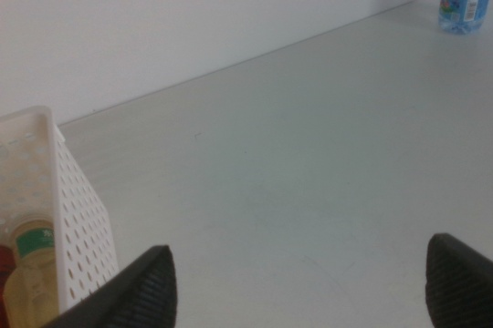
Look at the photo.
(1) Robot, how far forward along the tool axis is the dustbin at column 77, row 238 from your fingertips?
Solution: Looks like 18.8 cm.
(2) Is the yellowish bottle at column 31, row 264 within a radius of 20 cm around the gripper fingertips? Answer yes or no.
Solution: no
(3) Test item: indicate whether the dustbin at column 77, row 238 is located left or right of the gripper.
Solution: Looks like left.
